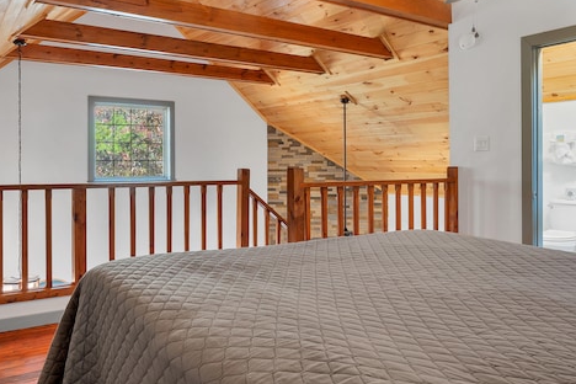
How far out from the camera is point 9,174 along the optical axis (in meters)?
5.25

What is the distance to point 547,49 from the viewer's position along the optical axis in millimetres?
4007

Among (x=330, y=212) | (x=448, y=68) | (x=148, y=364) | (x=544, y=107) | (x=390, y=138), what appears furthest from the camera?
(x=330, y=212)

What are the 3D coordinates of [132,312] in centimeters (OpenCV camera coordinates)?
(-36, 27, 115)

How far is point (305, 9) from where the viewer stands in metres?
4.85

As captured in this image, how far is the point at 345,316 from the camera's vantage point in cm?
102

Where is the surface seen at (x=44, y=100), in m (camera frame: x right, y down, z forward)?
(-2.67, -1.01, 5.39)

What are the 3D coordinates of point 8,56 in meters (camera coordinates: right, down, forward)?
(-2.72, -1.32, 4.74)

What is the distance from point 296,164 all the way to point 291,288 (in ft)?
21.8

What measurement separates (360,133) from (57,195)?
147 inches

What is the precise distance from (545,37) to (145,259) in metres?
2.96

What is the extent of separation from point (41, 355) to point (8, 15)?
204 cm

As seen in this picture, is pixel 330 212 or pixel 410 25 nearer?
pixel 410 25

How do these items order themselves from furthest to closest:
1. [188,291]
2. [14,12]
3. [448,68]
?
[448,68]
[14,12]
[188,291]

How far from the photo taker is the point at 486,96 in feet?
12.0

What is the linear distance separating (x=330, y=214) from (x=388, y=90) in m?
2.65

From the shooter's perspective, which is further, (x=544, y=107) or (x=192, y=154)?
(x=192, y=154)

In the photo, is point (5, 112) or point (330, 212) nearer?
point (5, 112)

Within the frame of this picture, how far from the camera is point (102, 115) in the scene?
5809mm

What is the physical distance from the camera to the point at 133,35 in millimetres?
4721

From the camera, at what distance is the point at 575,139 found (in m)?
4.81

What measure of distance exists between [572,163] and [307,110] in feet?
10.6

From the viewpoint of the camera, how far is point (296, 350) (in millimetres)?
837
